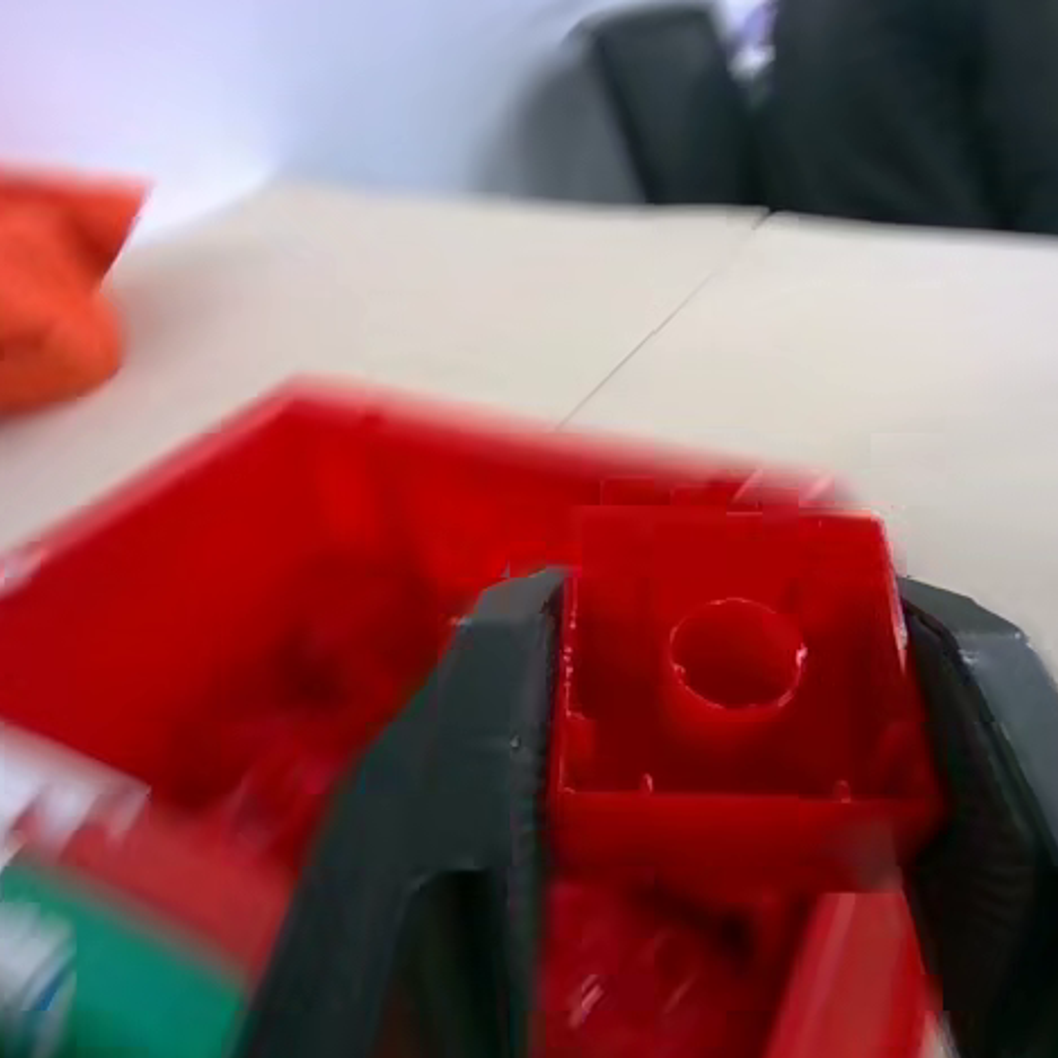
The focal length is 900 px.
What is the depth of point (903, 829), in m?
0.072
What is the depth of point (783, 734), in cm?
8.7
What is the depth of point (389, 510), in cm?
23.6
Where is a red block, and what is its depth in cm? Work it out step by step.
Position in the image: (725, 677)
Edge pixels: (746, 513), (746, 889)
Size in the image = 889 - 513 = 376 px
Actual size ~ 3.6 cm
Depth = focal length * actual size / size in the image = 900 * 3.6 / 376 = 8.6 cm
